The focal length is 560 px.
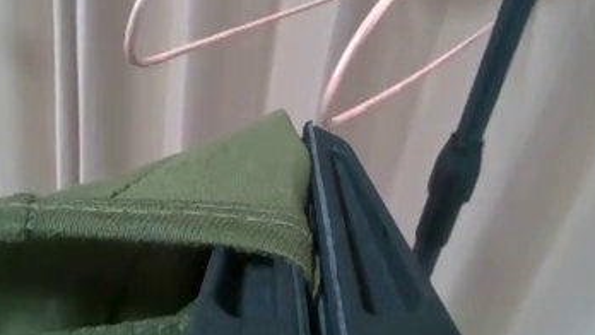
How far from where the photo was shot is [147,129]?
785 millimetres

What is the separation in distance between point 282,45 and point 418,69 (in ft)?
0.510

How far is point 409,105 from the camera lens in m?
0.635

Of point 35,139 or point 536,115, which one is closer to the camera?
point 536,115

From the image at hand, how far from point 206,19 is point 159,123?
0.202 meters

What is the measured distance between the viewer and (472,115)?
0.400 m

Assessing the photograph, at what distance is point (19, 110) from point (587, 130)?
749mm

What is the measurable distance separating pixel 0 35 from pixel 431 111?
587 millimetres

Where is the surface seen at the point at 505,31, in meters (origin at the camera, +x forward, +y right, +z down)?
(0.369, 0.133, -0.087)

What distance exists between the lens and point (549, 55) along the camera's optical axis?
21.92 inches

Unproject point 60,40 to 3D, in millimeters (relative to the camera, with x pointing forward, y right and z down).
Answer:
(734, -321, -172)

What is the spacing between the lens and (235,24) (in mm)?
639

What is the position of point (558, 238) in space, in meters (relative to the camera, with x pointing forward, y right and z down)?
(0.637, 0.286, 0.079)

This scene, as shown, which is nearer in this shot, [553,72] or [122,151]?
[553,72]

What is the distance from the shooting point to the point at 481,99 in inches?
15.51

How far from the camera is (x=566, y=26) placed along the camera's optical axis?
542 millimetres

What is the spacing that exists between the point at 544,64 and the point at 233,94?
0.338 metres

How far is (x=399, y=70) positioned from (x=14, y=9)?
0.521 m

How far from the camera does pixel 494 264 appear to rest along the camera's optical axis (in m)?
0.675

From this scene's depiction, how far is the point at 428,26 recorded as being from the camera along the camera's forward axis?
23.17 inches
